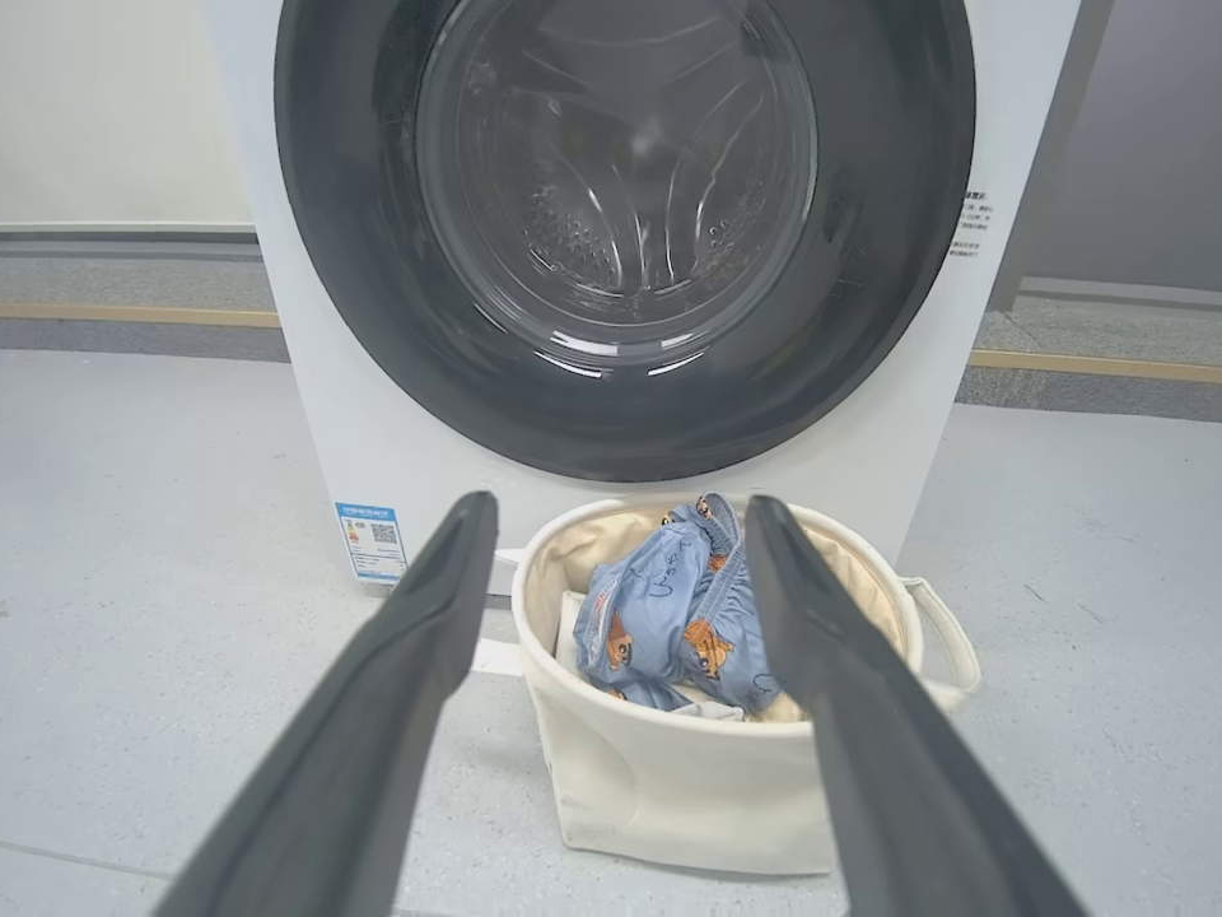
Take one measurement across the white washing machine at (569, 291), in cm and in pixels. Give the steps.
True size ≈ 59.5 cm
Edge pixels: (274, 291), (989, 291)
Apparent size = 989 − 274 = 715 px
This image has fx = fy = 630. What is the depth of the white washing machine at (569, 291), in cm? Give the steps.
Distance = focal length × true size ÷ apparent size = 630 × 59.5 ÷ 715 = 52.4 cm
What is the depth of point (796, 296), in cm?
48.4
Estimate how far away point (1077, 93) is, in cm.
114.4
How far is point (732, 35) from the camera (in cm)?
41.0
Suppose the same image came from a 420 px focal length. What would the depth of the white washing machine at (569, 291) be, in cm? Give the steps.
Distance = focal length × true size ÷ apparent size = 420 × 59.5 ÷ 715 = 35.0 cm
